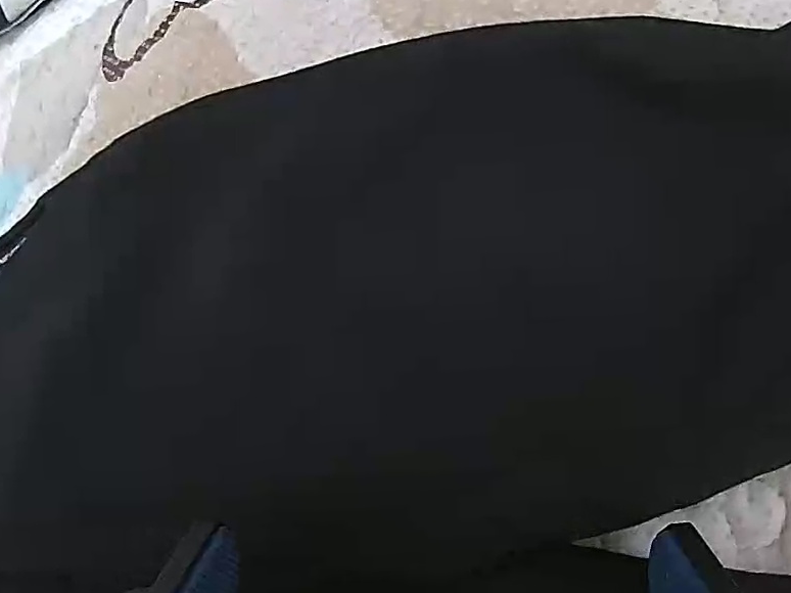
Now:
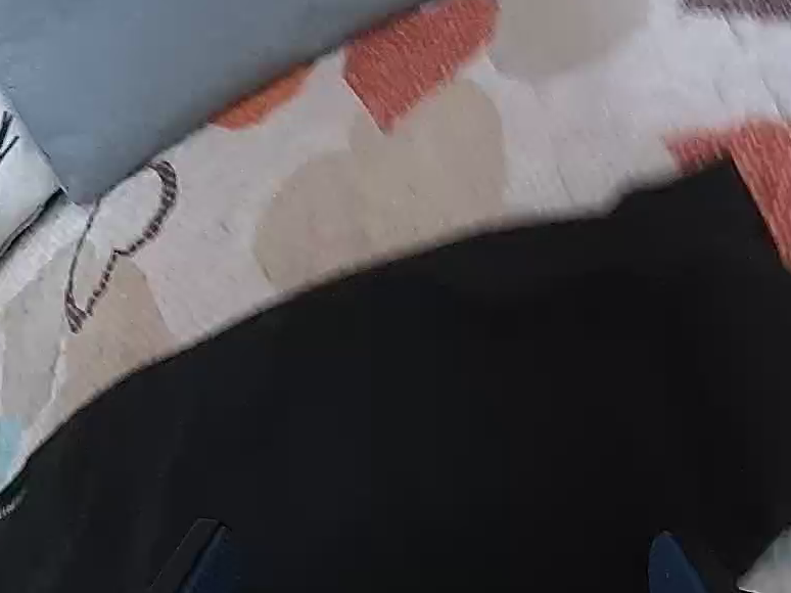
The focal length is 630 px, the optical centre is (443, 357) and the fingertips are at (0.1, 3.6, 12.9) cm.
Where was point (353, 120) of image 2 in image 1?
out of view
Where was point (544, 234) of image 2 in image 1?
[708, 31]
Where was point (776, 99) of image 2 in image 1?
out of view
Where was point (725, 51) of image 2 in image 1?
out of view
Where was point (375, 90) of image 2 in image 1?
out of view
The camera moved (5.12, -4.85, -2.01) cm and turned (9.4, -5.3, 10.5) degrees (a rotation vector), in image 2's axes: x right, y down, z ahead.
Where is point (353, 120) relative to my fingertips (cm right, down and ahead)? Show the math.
Same point in image 1: out of view, so can't triangulate
Estimated depth ≈ 27.5 cm
Right of the camera ≈ -4.2 cm
Down from the camera ≈ -11.0 cm
Offset = (right, down, depth) − fingertips = (-4.2, -11.0, 27.5) − (0.1, 3.6, 12.9) = (-4.3, -14.6, 14.6) cm
Between the fingers? no
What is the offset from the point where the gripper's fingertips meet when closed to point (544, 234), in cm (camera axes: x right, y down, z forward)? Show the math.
Same point in image 1: (708, 31)
Lens distortion: too large to triangulate
Estimated depth ≈ 19.1 cm
Right of the camera = (x − centre x) × depth ÷ focal length = (544 − 443) × 19.1 ÷ 630 = 3.1 cm
Down from the camera = (y − centre y) × depth ÷ focal length = (234 − 357) × 19.1 ÷ 630 = -3.7 cm
Offset = (right, down, depth) − fingertips = (3.1, -3.7, 19.1) − (0.1, 3.6, 12.9) = (3.0, -7.3, 6.2) cm
Between the fingers? no
